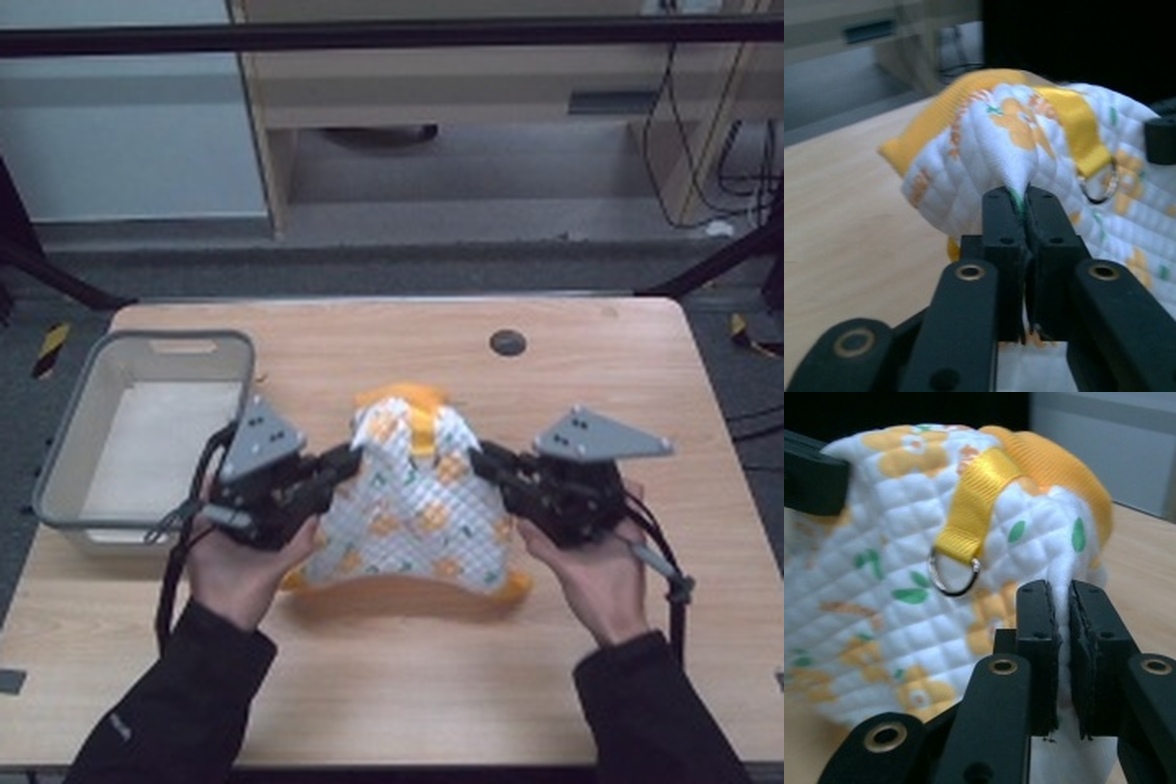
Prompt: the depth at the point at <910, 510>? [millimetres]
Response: approx. 137 millimetres

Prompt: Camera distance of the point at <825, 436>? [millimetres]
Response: approx. 897 millimetres

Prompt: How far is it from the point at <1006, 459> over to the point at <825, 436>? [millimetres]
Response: approx. 908 millimetres

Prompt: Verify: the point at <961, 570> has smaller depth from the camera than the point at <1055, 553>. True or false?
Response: false

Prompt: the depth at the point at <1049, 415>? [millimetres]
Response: approx. 1453 millimetres

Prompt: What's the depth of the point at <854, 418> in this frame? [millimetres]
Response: approx. 932 millimetres

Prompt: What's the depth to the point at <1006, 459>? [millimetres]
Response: approx. 131 millimetres

